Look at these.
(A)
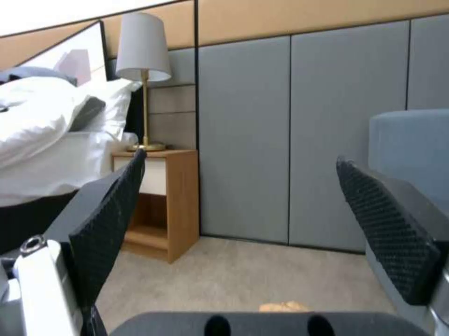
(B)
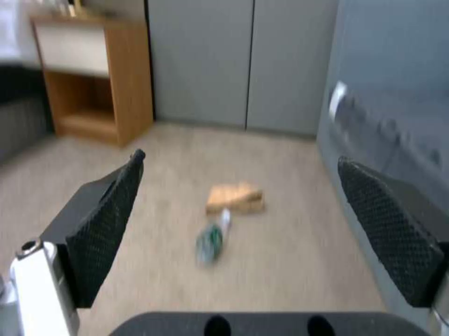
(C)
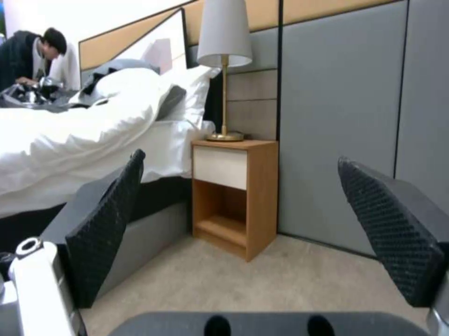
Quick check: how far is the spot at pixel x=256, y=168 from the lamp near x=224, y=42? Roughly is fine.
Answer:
19 in.
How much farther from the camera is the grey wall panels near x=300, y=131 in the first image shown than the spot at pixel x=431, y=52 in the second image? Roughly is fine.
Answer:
15 in.
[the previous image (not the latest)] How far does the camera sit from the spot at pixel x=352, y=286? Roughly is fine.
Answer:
21 in.
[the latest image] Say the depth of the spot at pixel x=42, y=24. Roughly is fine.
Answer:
109 in.
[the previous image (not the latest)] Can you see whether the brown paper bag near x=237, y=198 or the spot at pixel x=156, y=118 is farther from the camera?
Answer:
The spot at pixel x=156, y=118.
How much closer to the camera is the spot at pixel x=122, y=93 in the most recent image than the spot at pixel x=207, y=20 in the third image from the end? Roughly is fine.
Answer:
13 in.
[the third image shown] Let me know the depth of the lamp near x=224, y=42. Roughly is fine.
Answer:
44 in.
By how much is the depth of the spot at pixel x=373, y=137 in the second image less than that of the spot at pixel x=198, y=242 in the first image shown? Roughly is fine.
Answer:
32 in.
